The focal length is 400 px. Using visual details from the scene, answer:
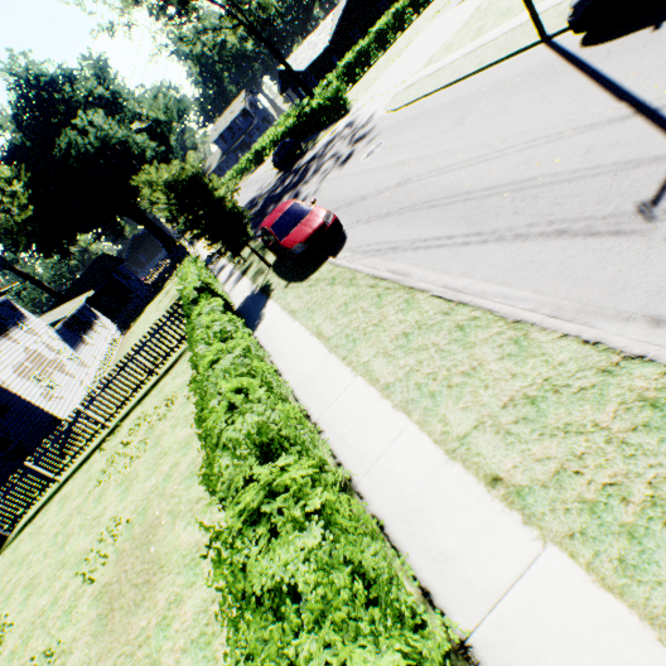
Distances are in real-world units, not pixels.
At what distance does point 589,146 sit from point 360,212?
7262mm

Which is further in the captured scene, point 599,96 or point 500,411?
point 599,96

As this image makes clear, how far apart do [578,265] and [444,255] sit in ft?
9.17

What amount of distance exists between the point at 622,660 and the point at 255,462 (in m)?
3.43

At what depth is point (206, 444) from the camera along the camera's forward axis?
558 cm

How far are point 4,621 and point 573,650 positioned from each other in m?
15.0

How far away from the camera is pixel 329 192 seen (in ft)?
59.3

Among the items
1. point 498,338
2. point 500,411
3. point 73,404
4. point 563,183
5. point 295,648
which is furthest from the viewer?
point 73,404

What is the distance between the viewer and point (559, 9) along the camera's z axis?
12.3 metres

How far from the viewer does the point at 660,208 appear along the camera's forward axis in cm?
506

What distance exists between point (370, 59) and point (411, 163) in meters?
38.3

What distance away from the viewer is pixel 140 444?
522 inches

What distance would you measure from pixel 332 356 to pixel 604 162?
221 inches

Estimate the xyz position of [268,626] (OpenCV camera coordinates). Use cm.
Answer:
(-46, 209, 288)

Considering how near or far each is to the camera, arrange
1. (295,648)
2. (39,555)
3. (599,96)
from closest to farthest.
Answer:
1. (295,648)
2. (599,96)
3. (39,555)

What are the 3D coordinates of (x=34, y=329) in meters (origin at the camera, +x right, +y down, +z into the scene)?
(-19.39, -0.21, 26.17)

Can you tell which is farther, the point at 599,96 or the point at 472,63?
the point at 472,63

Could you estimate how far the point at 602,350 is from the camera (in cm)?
426

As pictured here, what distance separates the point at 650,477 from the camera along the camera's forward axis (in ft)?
10.7

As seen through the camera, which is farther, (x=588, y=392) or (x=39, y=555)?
(x=39, y=555)

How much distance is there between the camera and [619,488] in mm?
3363

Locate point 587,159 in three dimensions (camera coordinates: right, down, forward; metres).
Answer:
(4.23, -2.89, 6.72)

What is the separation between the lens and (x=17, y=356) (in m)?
22.3
